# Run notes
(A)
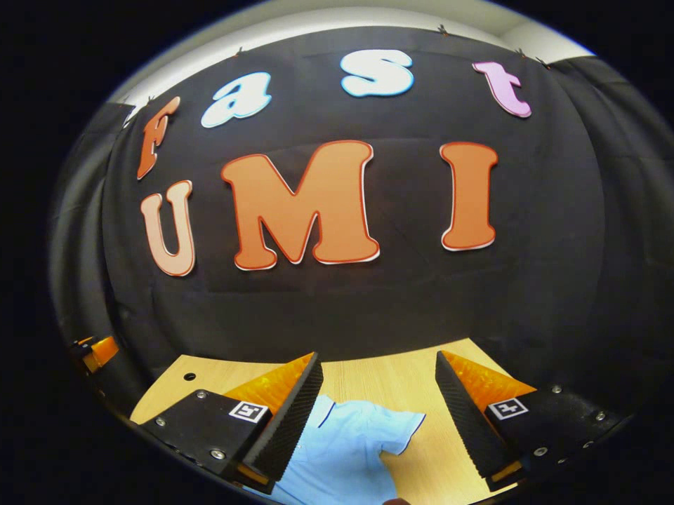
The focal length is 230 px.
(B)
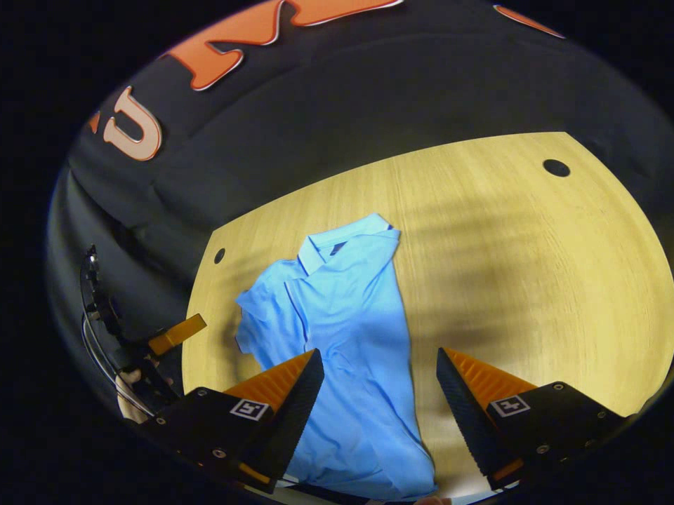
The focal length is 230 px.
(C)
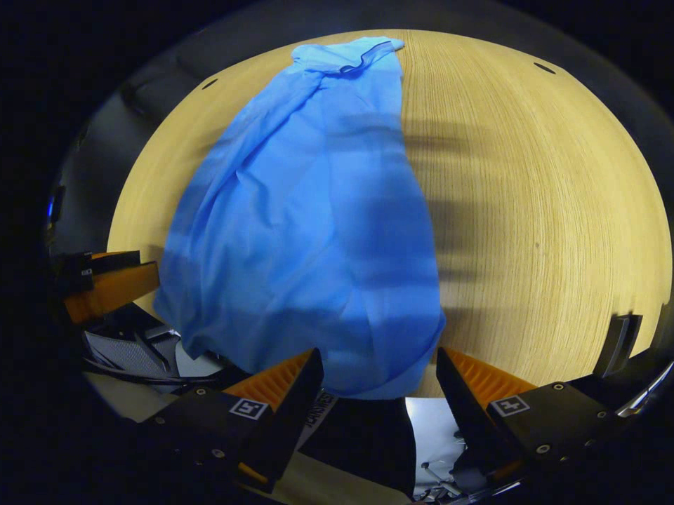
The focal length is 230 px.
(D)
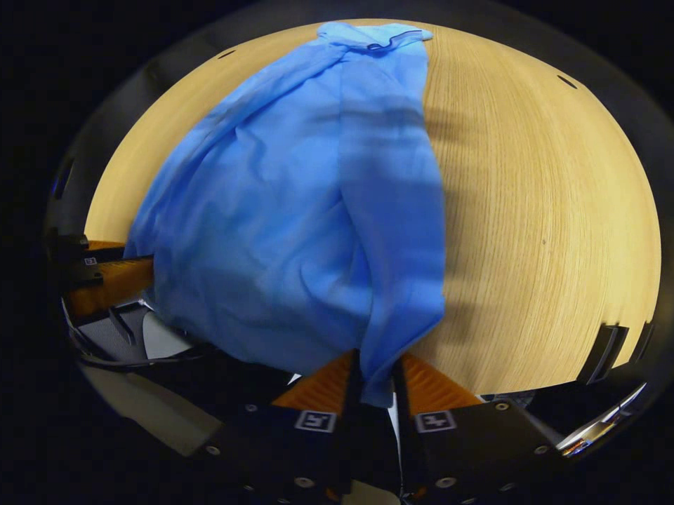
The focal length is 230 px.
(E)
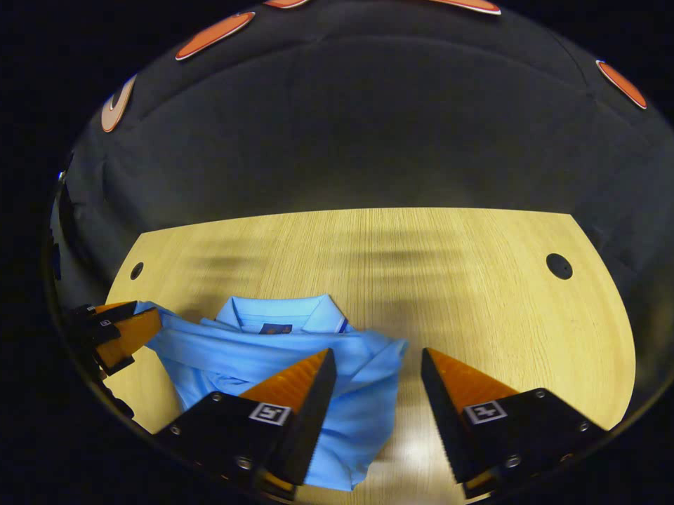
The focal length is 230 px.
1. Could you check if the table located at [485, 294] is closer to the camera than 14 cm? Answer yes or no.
No
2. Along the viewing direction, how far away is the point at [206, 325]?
Depth: 26.1 cm.
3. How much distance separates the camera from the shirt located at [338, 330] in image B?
Roughly 29.8 cm from the viewpoint.
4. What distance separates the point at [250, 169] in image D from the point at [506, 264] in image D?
Best guess: 21.5 cm.
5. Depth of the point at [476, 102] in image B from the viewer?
Close to 26.6 cm.
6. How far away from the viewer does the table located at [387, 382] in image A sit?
Around 49.1 cm.
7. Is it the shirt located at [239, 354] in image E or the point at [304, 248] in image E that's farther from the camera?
The point at [304, 248] in image E is more distant.
